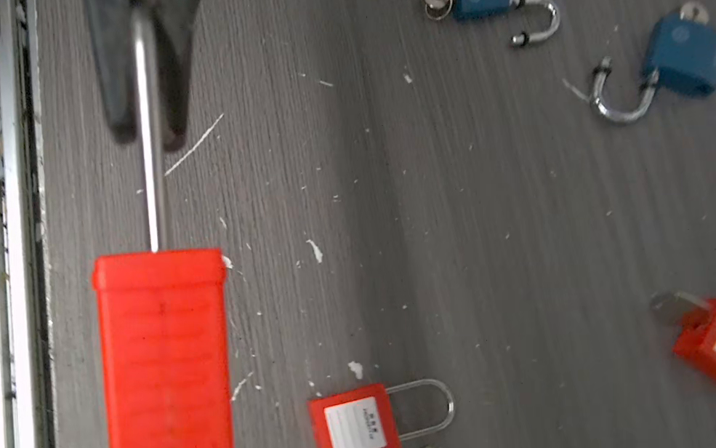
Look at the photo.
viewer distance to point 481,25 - 40.7 cm
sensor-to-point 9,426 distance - 24.3 cm
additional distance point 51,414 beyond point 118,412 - 19.5 cm
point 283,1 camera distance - 37.2 cm
